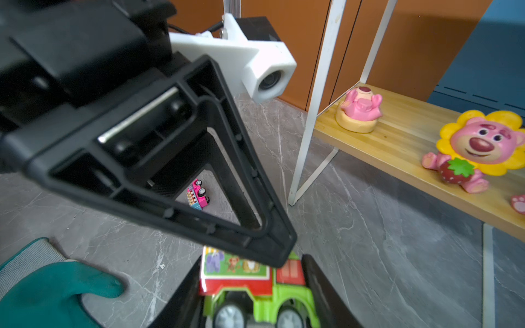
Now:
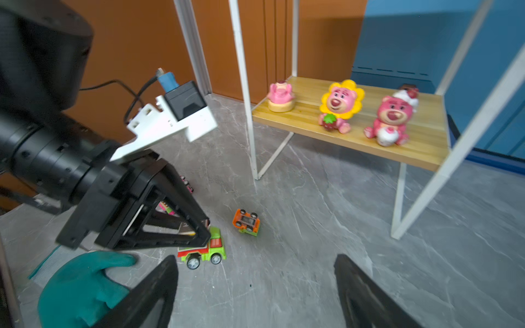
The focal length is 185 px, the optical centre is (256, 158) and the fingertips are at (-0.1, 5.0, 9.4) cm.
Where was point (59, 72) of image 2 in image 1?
out of view
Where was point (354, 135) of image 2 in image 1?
[485, 199]
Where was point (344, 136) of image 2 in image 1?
[467, 196]
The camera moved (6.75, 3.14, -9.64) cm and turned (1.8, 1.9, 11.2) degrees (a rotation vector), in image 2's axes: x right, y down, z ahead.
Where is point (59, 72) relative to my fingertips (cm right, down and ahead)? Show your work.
Match in image 1: out of view, so can't triangulate
Depth ≈ 12.4 cm
Right of the camera ≈ -13.2 cm
Down from the camera ≈ -5.4 cm
From the fingertips = (right, down, depth) − fingertips = (-13.2, -5.4, 12.4) − (-0.1, 5.0, 9.4) = (-13.1, -10.4, 3.0) cm
Between the fingers? no
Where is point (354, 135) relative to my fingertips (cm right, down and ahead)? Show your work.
Match in image 1: (485, 199)
Lens distortion: small
Without the rotation = (485, 199) rotated by (-1.8, -1.9, -11.2) degrees = (475, 160)
Disparity in x = 475 − 354 = 121 px
Pixels from centre = 475 − 256 = 219 px
Depth = (focal length × move right − pixels from centre × move ahead) / disparity = (185 × 6.75 − 219 × (-9.64)) / 121 = (1248.75 − (-2111.16)) / 121 = 3359.91 / 121 = 27.8 cm
Right of the camera ≈ 14.9 cm
Down from the camera ≈ -3.2 cm
From the fingertips = (right, down, depth) − fingertips = (14.9, -3.2, 27.8) − (-0.1, 5.0, 9.4) = (15.0, -8.2, 18.4) cm
Between the fingers? no
